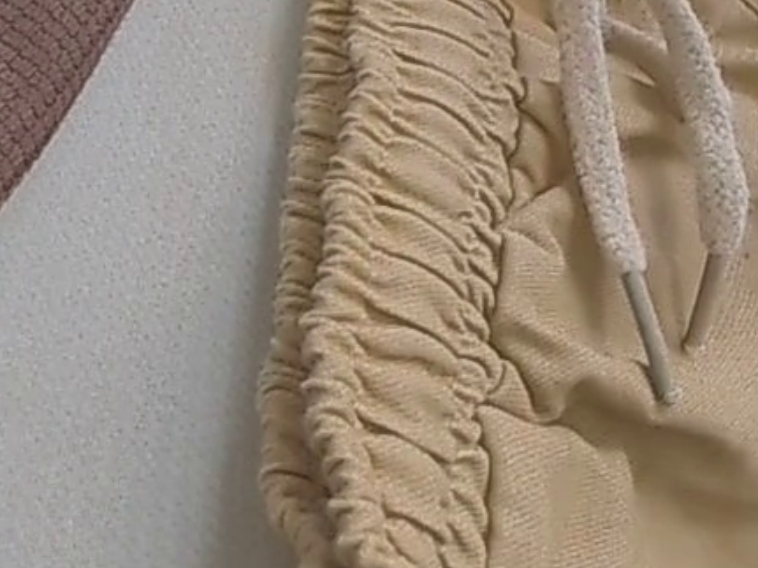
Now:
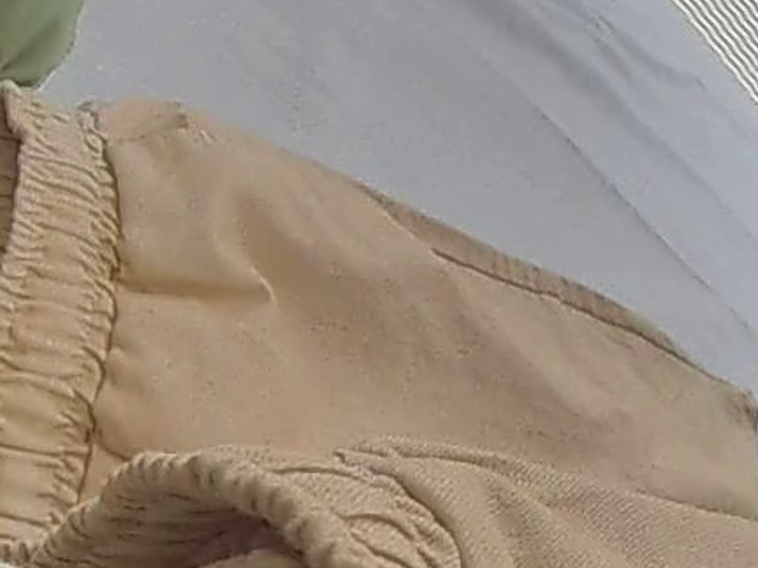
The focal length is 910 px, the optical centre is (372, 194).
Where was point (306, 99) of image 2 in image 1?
out of view
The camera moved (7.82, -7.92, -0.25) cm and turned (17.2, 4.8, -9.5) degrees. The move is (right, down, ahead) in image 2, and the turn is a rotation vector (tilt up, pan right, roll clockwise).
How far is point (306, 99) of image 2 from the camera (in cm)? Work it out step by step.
Same point in image 1: out of view, so can't triangulate
Estimated depth ≈ 36.7 cm
